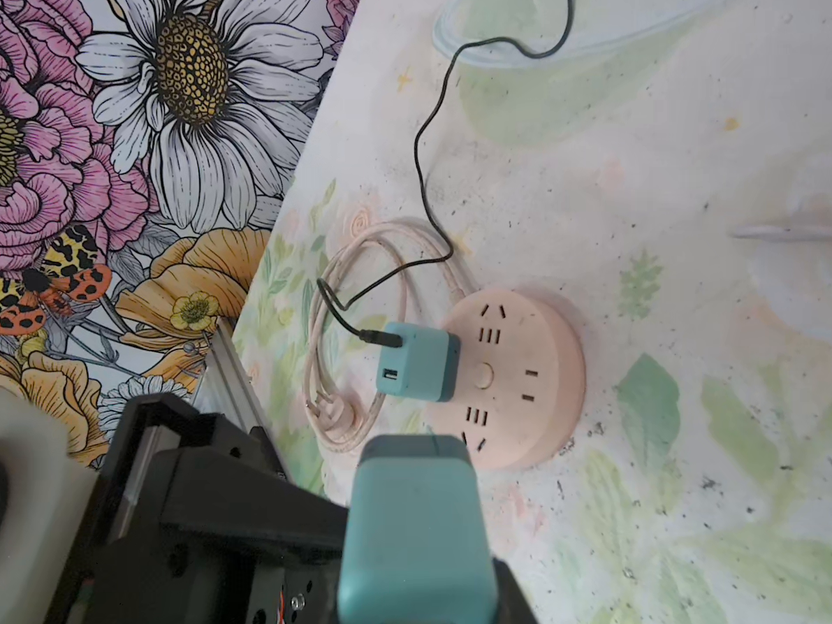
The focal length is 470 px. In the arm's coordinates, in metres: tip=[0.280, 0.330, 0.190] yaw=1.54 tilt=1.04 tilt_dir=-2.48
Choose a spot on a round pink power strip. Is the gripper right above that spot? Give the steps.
Round pink power strip: at (508, 377)
Going straight down, the gripper lands at: (709, 511)
Offset right in the picture ≈ -0.086 m
Offset up in the picture ≈ 0.061 m
Picture right, in the arm's axes = (cos(yaw), sin(yaw)) = (cos(1.54), sin(1.54)) = (0.031, 1.000)
Picture up, in the arm's axes = (-sin(yaw), cos(yaw)) = (-1.000, 0.031)
Move = offset right × picture right + offset up × picture up = -0.086 × (0.031, 1.000) + 0.061 × (-1.000, 0.031) = (-0.064, -0.084) m
New position = tip + move = (0.280, 0.330) + (-0.064, -0.084) = (0.216, 0.246) m
Length of the move = √((-0.064)² + (-0.084)²) = 0.106 m
Lined up (within 0.02 m)? 0.106 ≥ 0.02, so no
